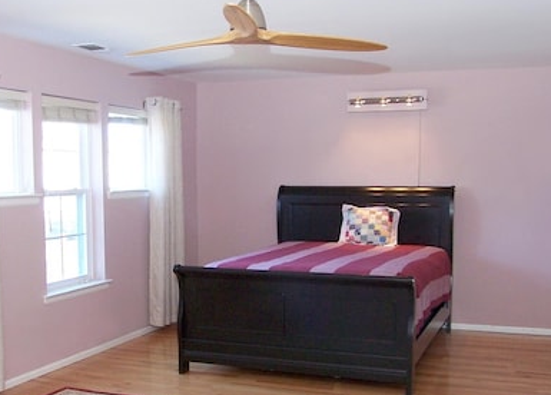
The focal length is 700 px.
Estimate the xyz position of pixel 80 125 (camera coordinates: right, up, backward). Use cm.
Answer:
(-153, 57, -548)

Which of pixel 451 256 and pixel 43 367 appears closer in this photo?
pixel 43 367

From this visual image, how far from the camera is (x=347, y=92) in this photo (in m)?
6.67

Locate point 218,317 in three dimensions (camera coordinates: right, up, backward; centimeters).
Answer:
(-40, -84, -482)

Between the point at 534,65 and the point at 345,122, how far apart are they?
172 centimetres

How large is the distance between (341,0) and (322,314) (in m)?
1.98

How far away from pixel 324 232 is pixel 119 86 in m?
2.30

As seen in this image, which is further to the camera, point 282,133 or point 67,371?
point 282,133

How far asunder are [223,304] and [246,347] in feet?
1.11

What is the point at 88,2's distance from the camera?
3.75 metres

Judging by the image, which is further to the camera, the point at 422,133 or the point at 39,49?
the point at 422,133

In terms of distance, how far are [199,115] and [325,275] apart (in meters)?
3.18

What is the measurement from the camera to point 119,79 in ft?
19.2

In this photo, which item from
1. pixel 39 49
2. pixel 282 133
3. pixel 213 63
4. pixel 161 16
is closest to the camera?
pixel 161 16

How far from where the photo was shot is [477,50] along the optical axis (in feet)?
17.4

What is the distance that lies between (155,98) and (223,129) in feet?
3.51

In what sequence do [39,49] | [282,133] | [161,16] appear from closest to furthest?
[161,16], [39,49], [282,133]

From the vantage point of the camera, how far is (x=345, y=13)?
4.04 m

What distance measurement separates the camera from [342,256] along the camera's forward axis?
5332 millimetres

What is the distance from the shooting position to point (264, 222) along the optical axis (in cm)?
703

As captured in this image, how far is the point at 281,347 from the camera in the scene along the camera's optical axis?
15.2ft

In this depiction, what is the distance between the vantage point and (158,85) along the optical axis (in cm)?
644

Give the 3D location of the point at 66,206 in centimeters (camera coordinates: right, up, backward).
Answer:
(-162, -7, -537)
